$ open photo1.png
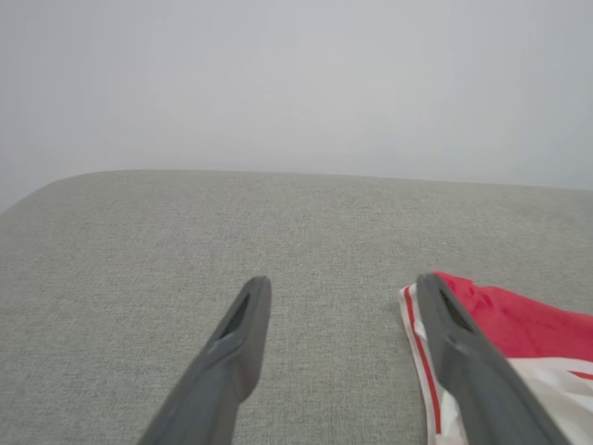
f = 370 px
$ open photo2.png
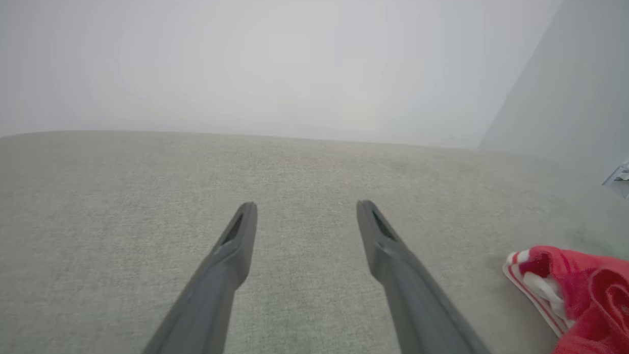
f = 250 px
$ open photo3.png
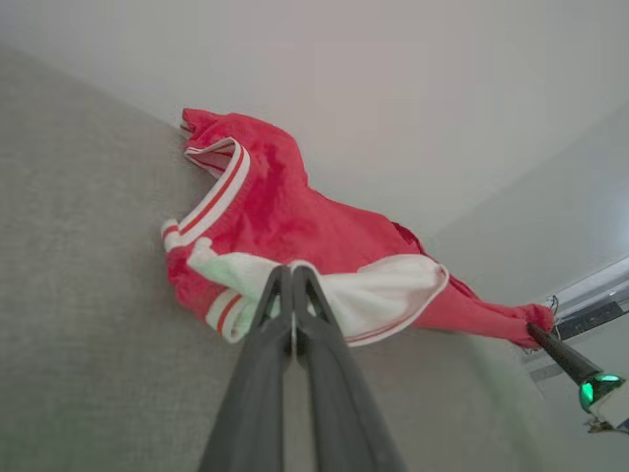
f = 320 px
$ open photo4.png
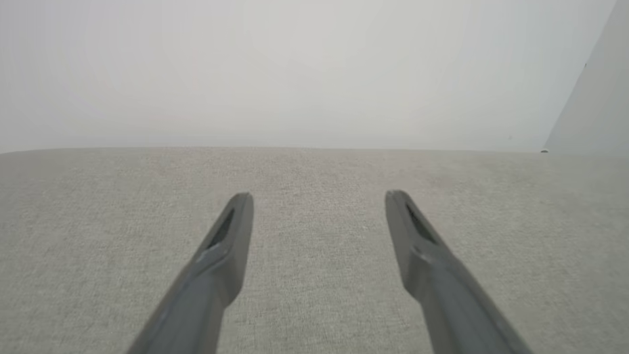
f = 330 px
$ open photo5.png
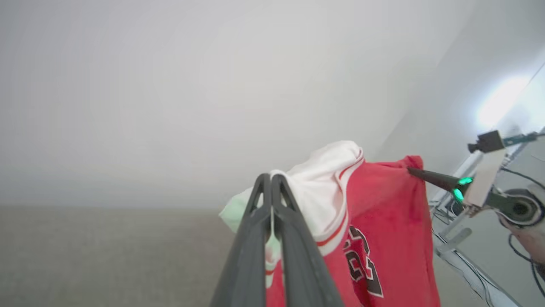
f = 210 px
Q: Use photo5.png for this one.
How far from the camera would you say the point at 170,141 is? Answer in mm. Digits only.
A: 417
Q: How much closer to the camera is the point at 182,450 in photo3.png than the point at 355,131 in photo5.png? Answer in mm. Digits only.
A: 431
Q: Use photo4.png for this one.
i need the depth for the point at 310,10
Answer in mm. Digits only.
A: 499
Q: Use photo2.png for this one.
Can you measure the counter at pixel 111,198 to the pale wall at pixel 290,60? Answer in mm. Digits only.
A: 381
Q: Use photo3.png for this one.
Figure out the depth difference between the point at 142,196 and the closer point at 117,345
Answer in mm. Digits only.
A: 86
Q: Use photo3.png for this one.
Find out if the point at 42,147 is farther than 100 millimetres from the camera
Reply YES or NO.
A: YES
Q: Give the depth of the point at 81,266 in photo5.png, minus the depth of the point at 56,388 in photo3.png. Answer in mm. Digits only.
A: 93
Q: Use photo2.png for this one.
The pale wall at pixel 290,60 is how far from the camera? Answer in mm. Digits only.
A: 480
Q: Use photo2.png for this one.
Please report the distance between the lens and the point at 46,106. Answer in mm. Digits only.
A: 410
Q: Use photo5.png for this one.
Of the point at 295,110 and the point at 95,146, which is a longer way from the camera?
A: point at 295,110
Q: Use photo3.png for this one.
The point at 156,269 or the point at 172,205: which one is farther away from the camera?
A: point at 172,205
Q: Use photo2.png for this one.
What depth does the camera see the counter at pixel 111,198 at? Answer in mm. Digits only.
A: 226
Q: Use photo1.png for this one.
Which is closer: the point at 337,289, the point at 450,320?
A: point at 450,320
